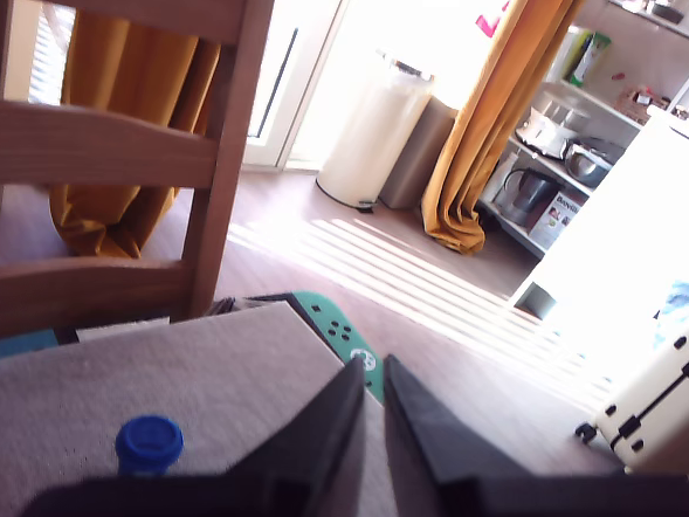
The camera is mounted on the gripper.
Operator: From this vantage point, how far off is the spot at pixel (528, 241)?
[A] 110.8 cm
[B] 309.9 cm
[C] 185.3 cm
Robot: B
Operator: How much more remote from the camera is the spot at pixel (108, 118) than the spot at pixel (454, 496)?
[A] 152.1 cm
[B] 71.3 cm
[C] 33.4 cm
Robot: C
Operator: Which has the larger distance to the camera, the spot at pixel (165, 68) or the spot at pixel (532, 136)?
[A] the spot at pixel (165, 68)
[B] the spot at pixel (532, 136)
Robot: B
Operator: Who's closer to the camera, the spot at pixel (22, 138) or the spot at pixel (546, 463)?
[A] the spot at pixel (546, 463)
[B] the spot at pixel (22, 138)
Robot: B
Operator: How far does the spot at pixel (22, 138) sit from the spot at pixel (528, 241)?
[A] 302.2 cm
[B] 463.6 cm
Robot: A
